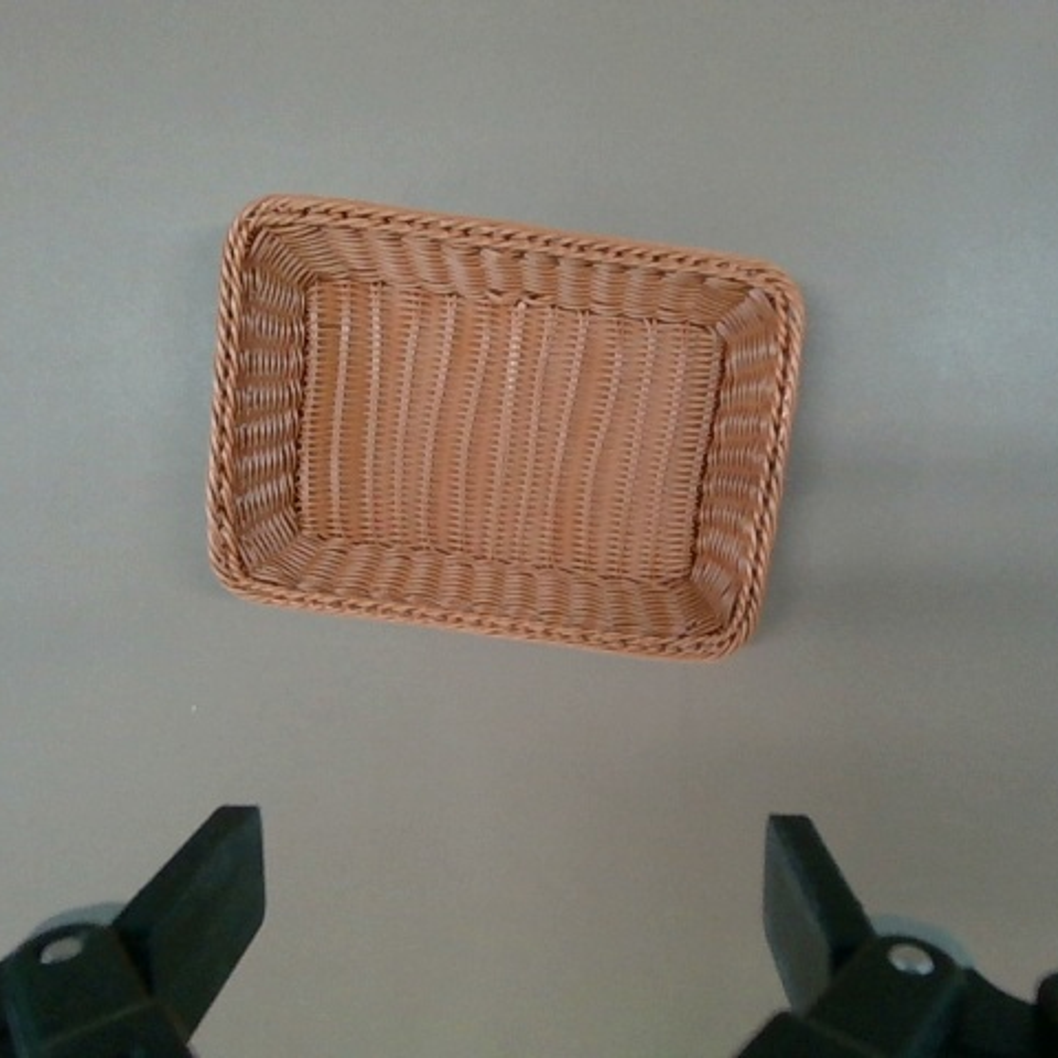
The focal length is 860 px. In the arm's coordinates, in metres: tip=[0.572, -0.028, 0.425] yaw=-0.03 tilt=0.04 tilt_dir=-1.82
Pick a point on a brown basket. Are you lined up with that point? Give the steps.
Brown basket: at (490, 428)
Spot straight below the gripper: (560, 548)
Gap right in the picture ~ -0.046 m
Gap up in the picture ~ 0.083 m
Picture right, in the arm's axes = (cos(yaw), sin(yaw)) = (cos(-0.03), sin(-0.03)) = (1.000, -0.030)
Picture up, in the arm's axes = (-sin(yaw), cos(yaw)) = (0.030, 1.000)
Move = gap right * picture right + gap up * picture up = -0.046 * (1.000, -0.030) + 0.083 * (0.030, 1.000) = (-0.044, 0.084) m
Target = tip + move = (0.572, -0.028) + (-0.044, 0.084) = (0.528, 0.056) m
Distance to move = sqrt((-0.044)**2 + 0.084**2) = 0.095 m
Lined up (within 0.02 m)? 0.095 >= 0.02, so no
